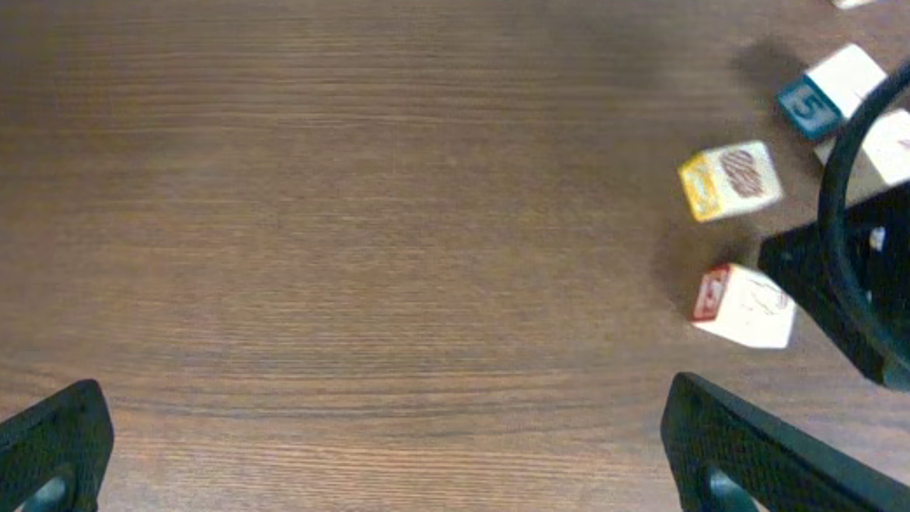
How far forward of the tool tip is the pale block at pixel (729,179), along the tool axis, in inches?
The pale block at pixel (729,179) is 7.2 in ahead.
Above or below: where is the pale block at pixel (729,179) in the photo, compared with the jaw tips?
The pale block at pixel (729,179) appears above the jaw tips in the photo.
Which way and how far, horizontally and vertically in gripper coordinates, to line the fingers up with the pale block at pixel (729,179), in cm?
To line the gripper up with the pale block at pixel (729,179) in its own frame, it should move 16.6 cm right and 3.6 cm down.
